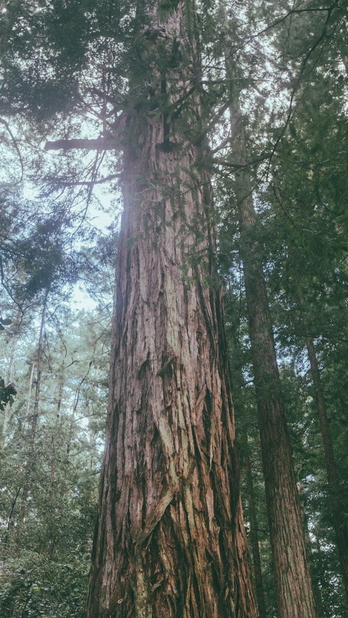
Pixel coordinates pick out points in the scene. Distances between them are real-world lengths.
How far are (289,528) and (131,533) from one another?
5.00 metres

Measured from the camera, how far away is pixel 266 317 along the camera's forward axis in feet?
27.9

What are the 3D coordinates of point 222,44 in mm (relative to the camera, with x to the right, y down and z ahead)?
(310, -1644, 3835)

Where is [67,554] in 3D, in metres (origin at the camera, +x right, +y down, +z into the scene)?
(-2.18, 4.99, 10.19)

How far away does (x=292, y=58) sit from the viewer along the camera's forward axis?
12.3 feet

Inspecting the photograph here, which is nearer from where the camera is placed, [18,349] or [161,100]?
[161,100]

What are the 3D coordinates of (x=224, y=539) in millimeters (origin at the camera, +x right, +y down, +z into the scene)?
(274, 1254, 2748)

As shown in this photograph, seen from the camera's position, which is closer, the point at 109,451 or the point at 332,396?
the point at 109,451

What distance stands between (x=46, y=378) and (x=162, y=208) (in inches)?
701

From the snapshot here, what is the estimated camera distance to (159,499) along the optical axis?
8.97 feet

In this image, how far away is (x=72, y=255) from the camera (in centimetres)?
737

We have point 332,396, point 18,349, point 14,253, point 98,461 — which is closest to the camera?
point 14,253

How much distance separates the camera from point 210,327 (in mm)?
3615

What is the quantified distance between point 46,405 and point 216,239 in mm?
29551

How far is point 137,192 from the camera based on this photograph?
4.13 meters

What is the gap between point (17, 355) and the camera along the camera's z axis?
35605 mm

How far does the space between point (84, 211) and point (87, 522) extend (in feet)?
22.1

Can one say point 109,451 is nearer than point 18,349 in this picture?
Yes

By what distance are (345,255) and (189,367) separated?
1.64m

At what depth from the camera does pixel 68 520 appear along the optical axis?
37.9ft

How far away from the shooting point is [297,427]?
1168 cm

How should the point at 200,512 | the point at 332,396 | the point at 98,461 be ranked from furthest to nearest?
the point at 98,461 → the point at 332,396 → the point at 200,512

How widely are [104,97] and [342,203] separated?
3033 millimetres
